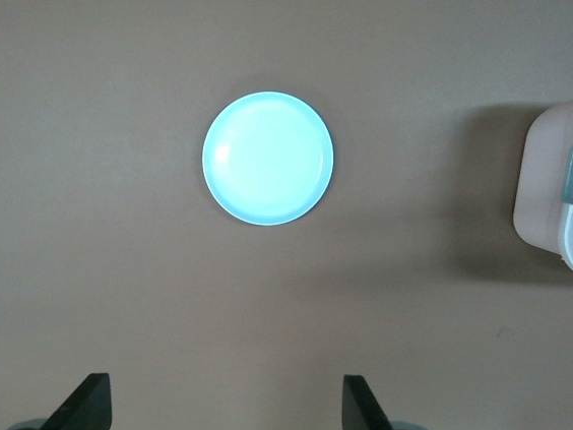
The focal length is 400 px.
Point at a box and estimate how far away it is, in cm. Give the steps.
Pixel: (542, 194)
Opposite edges: (543, 114), (543, 247)
Span in the image = 247 − 114 = 133 px
Physical span ≈ 17.6 cm
Distance from the camera = focal length × physical span / span in the image = 400 × 17.6 / 133 = 52.9 cm
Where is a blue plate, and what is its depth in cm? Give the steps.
Pixel: (268, 159)
Opposite edges: (268, 91), (268, 225)
Span in the image = 225 − 91 = 134 px
Physical span ≈ 18.7 cm
Distance from the camera = focal length × physical span / span in the image = 400 × 18.7 / 134 = 55.8 cm
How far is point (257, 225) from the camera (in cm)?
59.5
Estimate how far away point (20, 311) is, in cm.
63.6
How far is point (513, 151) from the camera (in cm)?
56.1
